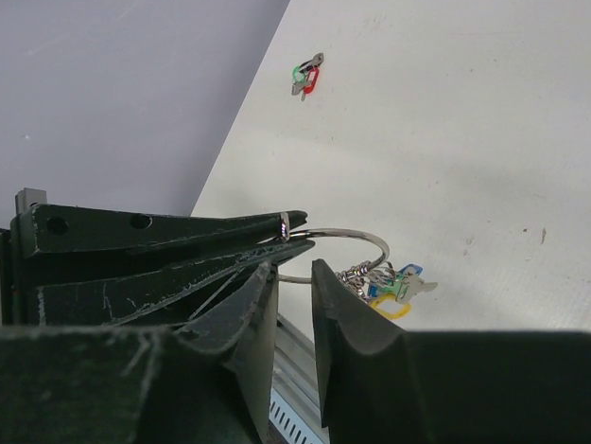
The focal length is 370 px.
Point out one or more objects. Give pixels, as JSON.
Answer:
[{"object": "keyring", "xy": [358, 237]}]

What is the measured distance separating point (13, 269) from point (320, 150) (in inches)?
18.91

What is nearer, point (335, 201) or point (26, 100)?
point (335, 201)

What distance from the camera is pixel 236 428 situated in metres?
0.07

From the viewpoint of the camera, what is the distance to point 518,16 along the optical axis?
0.42 metres

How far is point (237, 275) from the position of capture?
183mm

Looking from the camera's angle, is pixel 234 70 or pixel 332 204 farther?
pixel 234 70

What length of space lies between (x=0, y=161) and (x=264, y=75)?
0.49m

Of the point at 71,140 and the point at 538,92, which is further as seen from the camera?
the point at 71,140

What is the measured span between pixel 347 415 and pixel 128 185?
2.545 feet

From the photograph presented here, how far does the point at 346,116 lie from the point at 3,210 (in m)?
0.60

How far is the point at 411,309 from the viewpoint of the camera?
0.41m

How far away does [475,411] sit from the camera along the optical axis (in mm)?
30

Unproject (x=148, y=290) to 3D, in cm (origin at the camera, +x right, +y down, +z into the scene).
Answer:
(-6.3, 2.9, 15.9)

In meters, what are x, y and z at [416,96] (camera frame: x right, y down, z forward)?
(0.162, -0.168, 0.488)

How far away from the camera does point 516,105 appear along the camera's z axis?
0.40 meters

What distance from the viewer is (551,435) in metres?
0.03

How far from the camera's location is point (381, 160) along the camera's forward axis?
0.50 metres
